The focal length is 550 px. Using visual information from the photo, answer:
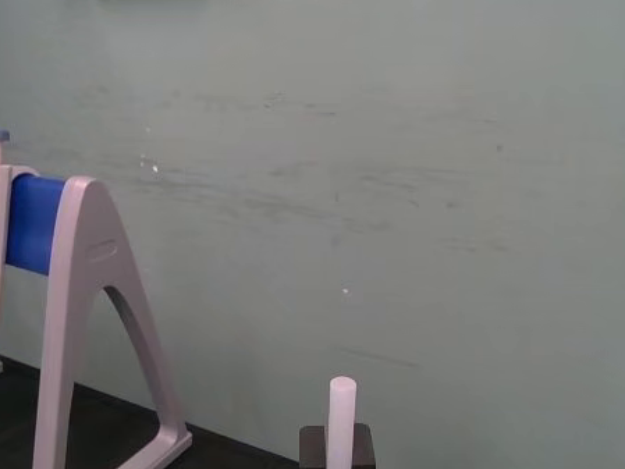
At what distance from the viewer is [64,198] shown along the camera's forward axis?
370 mm

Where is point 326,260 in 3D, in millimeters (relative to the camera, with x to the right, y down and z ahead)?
(18, 36, 732)

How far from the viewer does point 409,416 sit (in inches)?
29.07

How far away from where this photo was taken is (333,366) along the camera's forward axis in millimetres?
772

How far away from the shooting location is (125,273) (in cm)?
41.3

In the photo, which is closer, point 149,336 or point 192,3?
point 149,336

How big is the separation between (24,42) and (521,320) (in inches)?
33.50

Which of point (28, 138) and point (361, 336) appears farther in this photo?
point (28, 138)

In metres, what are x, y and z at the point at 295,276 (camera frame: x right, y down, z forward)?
(-0.023, 0.058, 0.759)

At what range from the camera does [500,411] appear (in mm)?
678

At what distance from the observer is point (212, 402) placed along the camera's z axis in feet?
2.952

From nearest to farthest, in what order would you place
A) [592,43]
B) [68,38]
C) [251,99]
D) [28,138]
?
1. [592,43]
2. [251,99]
3. [68,38]
4. [28,138]

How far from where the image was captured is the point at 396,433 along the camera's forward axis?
2.478 feet

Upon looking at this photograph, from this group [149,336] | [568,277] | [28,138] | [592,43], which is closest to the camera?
[149,336]

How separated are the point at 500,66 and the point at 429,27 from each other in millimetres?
88

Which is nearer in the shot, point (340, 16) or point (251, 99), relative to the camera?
point (340, 16)

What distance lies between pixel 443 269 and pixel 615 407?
24.3 cm

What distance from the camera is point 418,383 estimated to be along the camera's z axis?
71.9 centimetres

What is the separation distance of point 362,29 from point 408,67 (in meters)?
0.070

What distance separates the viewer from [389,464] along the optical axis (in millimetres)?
776

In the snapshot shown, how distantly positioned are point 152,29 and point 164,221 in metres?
0.277

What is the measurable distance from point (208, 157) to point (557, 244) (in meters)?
0.463

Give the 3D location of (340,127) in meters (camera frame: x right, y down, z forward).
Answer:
(0.034, -0.131, 0.674)
